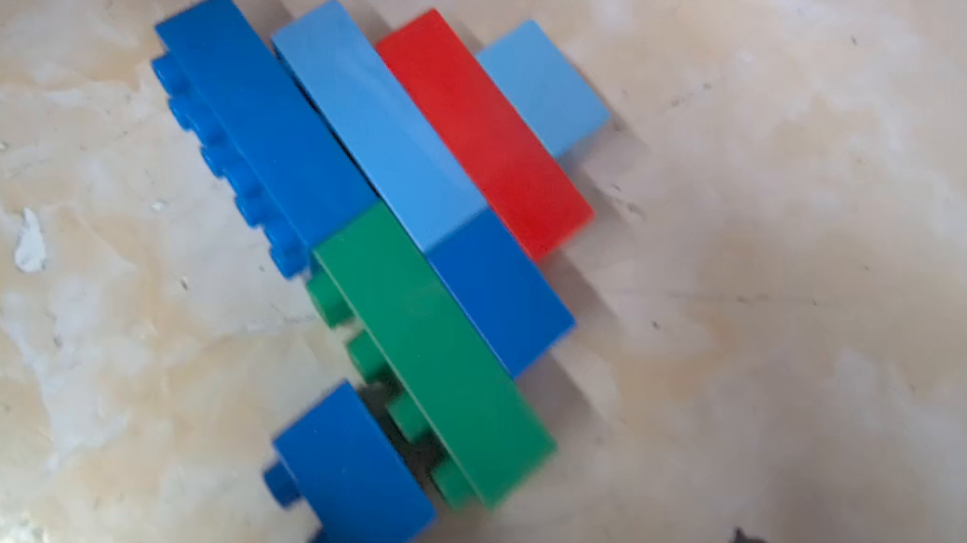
Choose right or left: where is the dark-blue long brick near (257, 117) relative to the red long brick near (483, 133) in the photo?
A. left B. right
A
To bring the heart to the dark-blue long brick near (257, 117), is the motion to the right or to the left in the image?
A. left B. right
A
To reach the heart in this image, which way should the red long brick near (483, 133) go vertically?
A. up B. down
B
Where the dark-blue long brick near (257, 117) is the reference, is the green long brick near (431, 349) right or left of it in the photo?
A. right B. left
A
Can you confirm whether the dark-blue long brick near (257, 117) is narrower than 4 centimeters?
A. Yes B. No
A
